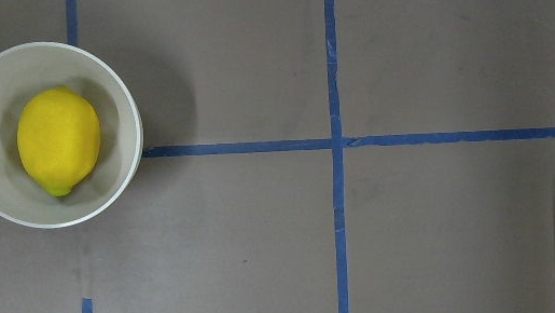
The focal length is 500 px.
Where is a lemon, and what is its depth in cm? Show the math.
Location: (58, 136)
Edges: (26, 105), (90, 170)
Span in pixels = √((90 - 26)² + (170 - 105)²) = 91 px
Actual span ≈ 7.4 cm
Depth = focal length × actual span / span in pixels = 500 × 7.4 / 91 = 40.7 cm
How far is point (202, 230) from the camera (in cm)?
48.2
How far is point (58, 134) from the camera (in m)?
0.41
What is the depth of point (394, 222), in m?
0.49
